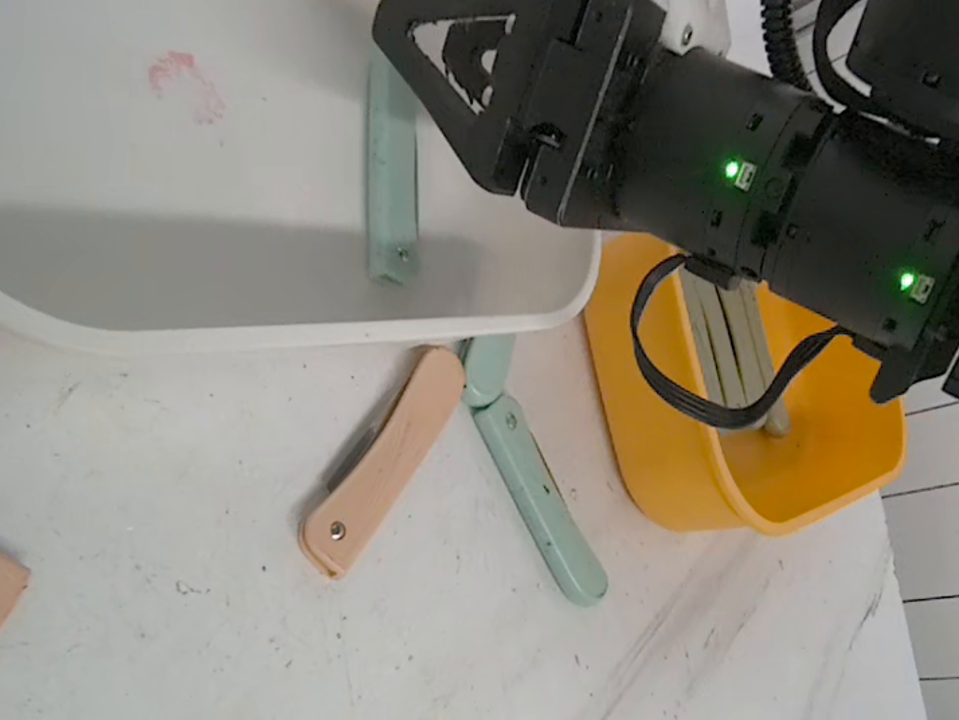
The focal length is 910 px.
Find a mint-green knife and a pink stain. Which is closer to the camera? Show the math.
Mint-green knife: pixel (511, 442), depth ≈ 38.4 cm
Pink stain: pixel (171, 67), depth ≈ 29.9 cm
Comparison: 29.9 < 38.4
Answer: pink stain
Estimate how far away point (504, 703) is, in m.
0.357
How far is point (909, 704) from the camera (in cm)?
65.9
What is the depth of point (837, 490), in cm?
50.5
